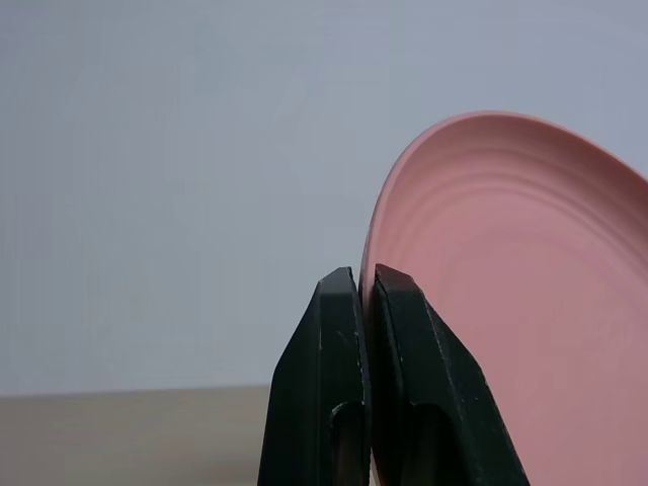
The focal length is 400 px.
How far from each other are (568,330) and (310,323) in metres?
0.114

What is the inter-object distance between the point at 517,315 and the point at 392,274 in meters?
0.072

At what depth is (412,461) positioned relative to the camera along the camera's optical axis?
0.063m

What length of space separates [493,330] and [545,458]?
0.123 feet

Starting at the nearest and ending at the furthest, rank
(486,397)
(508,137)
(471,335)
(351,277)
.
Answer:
(486,397), (351,277), (471,335), (508,137)

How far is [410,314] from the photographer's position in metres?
0.074

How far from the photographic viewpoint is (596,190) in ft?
0.575

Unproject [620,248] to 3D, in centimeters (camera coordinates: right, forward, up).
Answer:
(13.2, 17.5, -0.1)

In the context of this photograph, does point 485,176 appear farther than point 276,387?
Yes

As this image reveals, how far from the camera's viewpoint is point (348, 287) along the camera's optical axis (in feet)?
0.258

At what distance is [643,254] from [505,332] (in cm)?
9.8

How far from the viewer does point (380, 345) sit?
0.246ft

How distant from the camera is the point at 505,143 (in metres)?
0.158

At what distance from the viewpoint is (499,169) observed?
16.1cm

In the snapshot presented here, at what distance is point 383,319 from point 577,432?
0.091 m

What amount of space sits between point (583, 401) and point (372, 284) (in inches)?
3.67

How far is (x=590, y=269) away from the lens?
163mm

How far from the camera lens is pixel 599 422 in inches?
4.90

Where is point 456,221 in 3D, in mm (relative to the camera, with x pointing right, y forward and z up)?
(48, 144, 9)

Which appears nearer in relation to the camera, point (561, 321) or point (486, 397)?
point (486, 397)

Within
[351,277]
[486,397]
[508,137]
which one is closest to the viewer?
[486,397]

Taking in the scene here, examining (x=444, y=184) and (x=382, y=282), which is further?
(x=444, y=184)

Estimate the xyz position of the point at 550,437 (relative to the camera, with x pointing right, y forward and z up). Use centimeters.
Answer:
(6.6, 11.5, -5.6)
